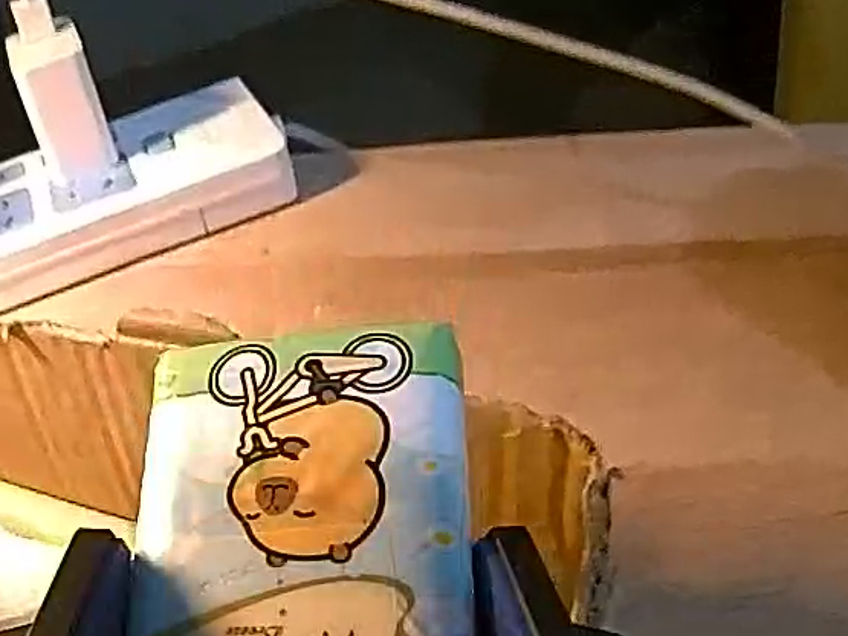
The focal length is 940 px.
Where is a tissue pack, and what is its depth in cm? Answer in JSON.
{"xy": [298, 630], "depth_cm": 10.6}
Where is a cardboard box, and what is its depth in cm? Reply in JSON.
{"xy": [26, 402], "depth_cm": 24.5}
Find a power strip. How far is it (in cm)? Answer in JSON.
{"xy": [205, 161], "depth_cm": 36.1}
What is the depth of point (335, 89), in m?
0.766
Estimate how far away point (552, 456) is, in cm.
17.7
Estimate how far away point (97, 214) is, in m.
0.348
